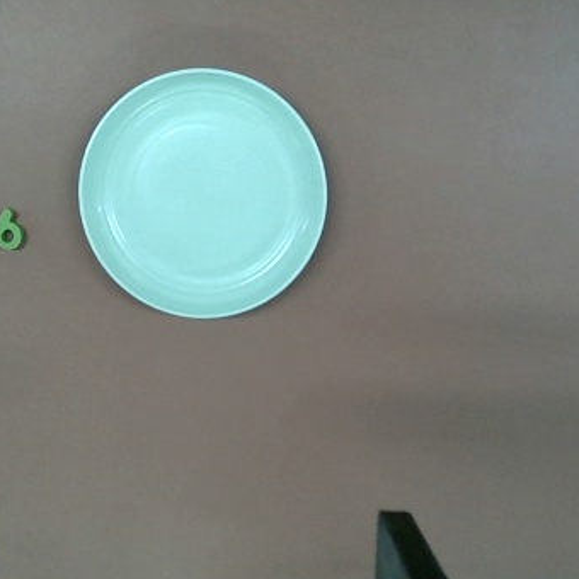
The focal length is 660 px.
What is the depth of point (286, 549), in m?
0.616
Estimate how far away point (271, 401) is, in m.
0.586
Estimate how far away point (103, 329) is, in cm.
57.8
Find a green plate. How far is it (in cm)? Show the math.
Location: (203, 191)
Endpoints: (203, 68), (203, 317)
Size in the image = 317 - 68 = 249 px
Real size ≈ 20.0 cm
Distance = focal length · real size / size in the image = 660 · 20.0 / 249 = 53.0 cm
